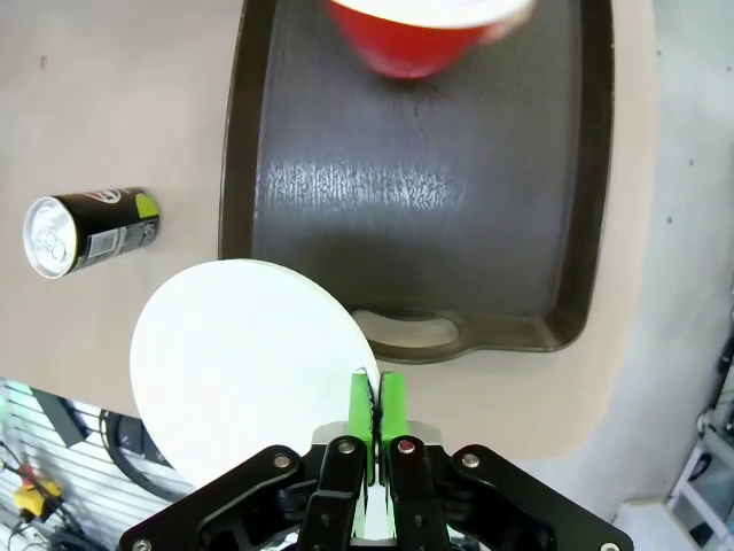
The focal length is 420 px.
Q: So is pixel (725, 214) further from the camera than 200 cm, would you say? Return a boolean.
A: False
Q: Tell me the distance from the viewpoint to pixel (707, 285). Answer in a sentence.
A: Pixel (707, 285) is at a depth of 130 cm.
Q: Given pixel (493, 449) and pixel (196, 70), return the one closer to the camera. Answer in a sentence.
A: From the camera's viewpoint, the closer of pixel (493, 449) and pixel (196, 70) is pixel (196, 70).
Q: depth of pixel (677, 463)
Answer in a sentence.
A: Pixel (677, 463) lies at roughly 153 cm from the camera.
Q: Tell me the distance between the camera and pixel (255, 115). Answer in a sentence.
A: The distance from the camera to pixel (255, 115) is 29 cm.
Q: the depth at pixel (406, 340)? Answer in a sentence.
A: In camera coordinates, pixel (406, 340) has a depth of 32 cm.
